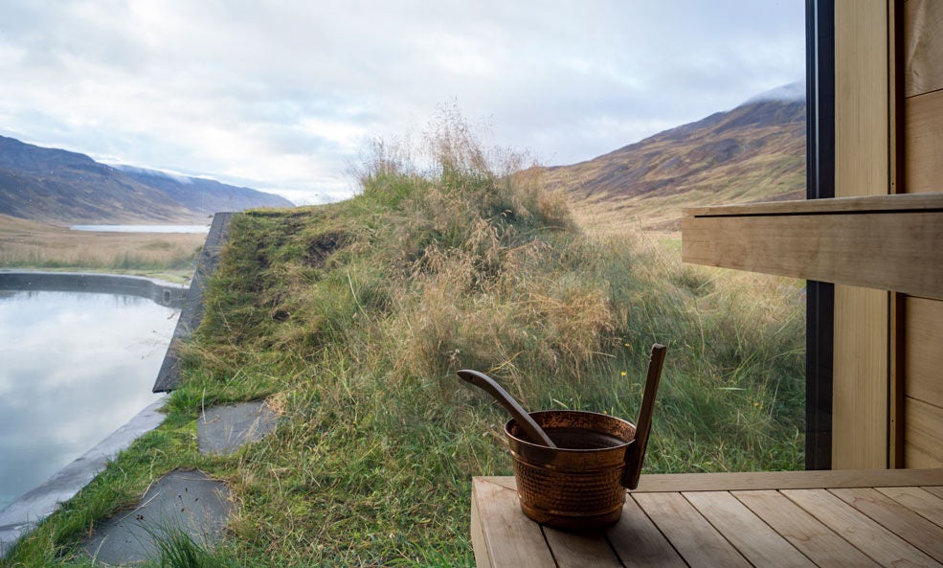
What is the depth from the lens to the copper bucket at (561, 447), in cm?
82.1
